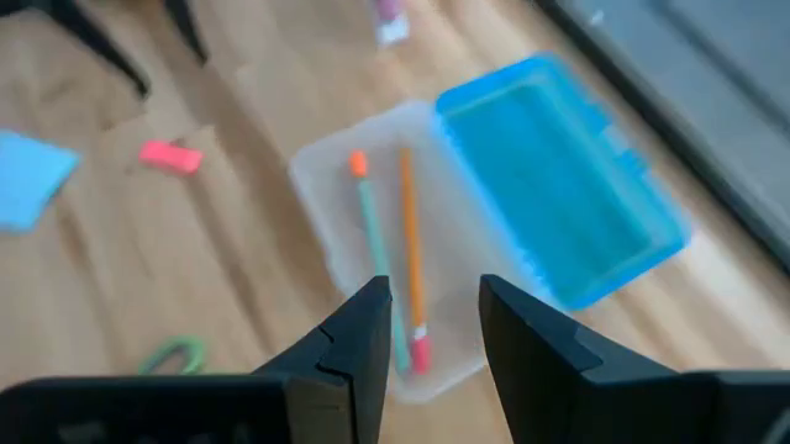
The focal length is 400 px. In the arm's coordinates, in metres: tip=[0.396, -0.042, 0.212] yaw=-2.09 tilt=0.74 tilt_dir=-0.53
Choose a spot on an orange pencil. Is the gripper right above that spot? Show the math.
Orange pencil: pixel (421, 345)
Where the gripper would land: (414, 353)
Gap right in the picture ~ 0.005 m
Gap up in the picture ~ 0.006 m
Picture right, in the arm's axes = (cos(yaw), sin(yaw)) = (cos(-2.09), sin(-2.09)) = (-0.496, -0.868)
Picture up, in the arm's axes = (-sin(yaw), cos(yaw)) = (0.868, -0.496)
Move = gap right * picture right + gap up * picture up = 0.005 * (-0.496, -0.868) + 0.006 * (0.868, -0.496) = (0.003, -0.007) m
Goal = tip + move = (0.396, -0.042) + (0.003, -0.007) = (0.399, -0.049) m
Distance to move = sqrt(0.003**2 + (-0.007)**2) = 0.008 m
Lined up (within 0.02 m)? 0.008 < 0.02, so yes
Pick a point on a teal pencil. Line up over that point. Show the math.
Teal pencil: pixel (358, 160)
Where the gripper would land: (414, 353)
Gap right in the picture ~ -0.049 m
Gap up in the picture ~ 0.164 m
Picture right, in the arm's axes = (cos(yaw), sin(yaw)) = (cos(-2.09), sin(-2.09)) = (-0.496, -0.868)
Picture up, in the arm's axes = (-sin(yaw), cos(yaw)) = (0.868, -0.496)
Move = gap right * picture right + gap up * picture up = -0.049 * (-0.496, -0.868) + 0.164 * (0.868, -0.496) = (0.167, -0.039) m
Goal = tip + move = (0.396, -0.042) + (0.167, -0.039) = (0.563, -0.081) m
Distance to move = sqrt(0.167**2 + (-0.039)**2) = 0.171 m
Lined up before moving (within 0.02 m)? 0.171 >= 0.02, so no
